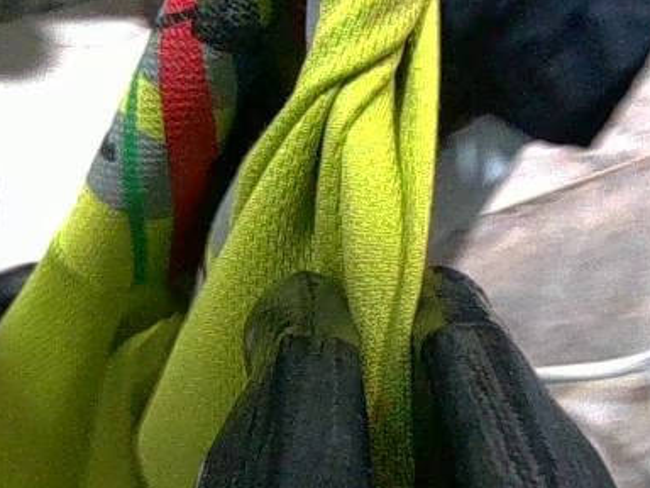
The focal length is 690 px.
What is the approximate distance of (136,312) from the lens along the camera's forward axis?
0.553 feet

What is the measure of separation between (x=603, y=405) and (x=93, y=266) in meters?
0.997

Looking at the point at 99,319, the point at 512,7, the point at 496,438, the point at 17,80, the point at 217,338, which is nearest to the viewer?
the point at 496,438

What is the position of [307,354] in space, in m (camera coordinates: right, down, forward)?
(-0.002, 0.011, 0.071)

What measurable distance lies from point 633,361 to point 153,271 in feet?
2.929

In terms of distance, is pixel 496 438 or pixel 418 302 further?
pixel 418 302

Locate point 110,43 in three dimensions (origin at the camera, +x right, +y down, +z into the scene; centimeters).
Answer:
(-33.0, -30.8, 105.0)

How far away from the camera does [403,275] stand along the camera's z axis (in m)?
0.082

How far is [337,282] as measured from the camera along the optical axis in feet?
0.283

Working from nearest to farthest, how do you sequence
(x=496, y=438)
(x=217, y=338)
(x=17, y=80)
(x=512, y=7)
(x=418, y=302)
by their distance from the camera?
1. (x=496, y=438)
2. (x=418, y=302)
3. (x=217, y=338)
4. (x=512, y=7)
5. (x=17, y=80)

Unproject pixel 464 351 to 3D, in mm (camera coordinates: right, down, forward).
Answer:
(14, 11, 70)

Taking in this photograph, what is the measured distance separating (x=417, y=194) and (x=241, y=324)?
0.036 m

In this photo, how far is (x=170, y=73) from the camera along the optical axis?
5.04 inches

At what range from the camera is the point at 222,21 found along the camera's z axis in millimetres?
122

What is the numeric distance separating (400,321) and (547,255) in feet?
3.536

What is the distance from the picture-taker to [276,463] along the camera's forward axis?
0.061m

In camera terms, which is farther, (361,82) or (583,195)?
(583,195)

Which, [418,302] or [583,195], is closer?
[418,302]

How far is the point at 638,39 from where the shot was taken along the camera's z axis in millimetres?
503

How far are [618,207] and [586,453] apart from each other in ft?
4.013

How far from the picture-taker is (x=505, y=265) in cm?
106.9

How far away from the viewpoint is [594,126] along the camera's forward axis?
529 mm
